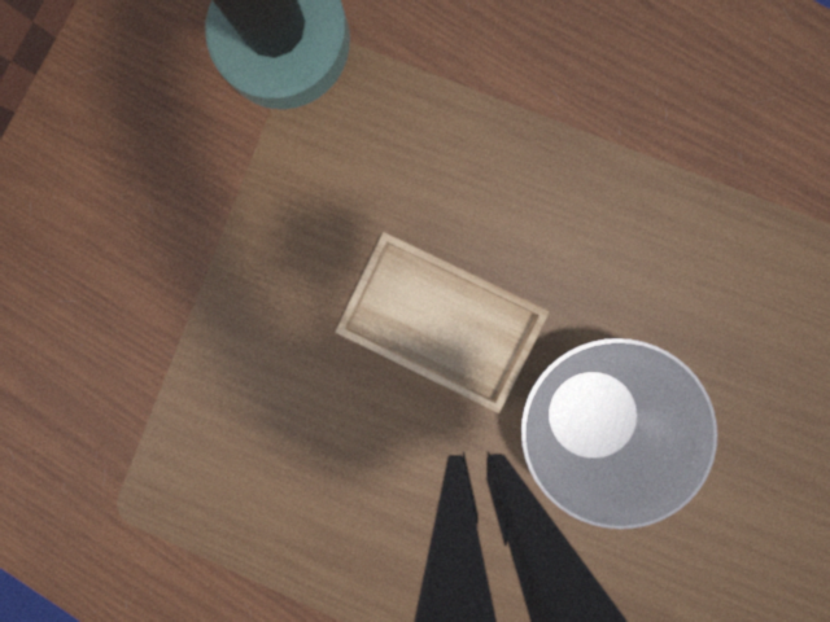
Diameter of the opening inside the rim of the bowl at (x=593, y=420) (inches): 3.9 in
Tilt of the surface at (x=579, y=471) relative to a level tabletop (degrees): 53 degrees
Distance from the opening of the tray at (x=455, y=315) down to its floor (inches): 0.6 in
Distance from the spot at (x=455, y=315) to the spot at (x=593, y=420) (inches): 4.3 in
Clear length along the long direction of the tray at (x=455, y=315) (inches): 4.1 in
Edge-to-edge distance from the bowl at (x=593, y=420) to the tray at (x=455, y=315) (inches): 0.6 in
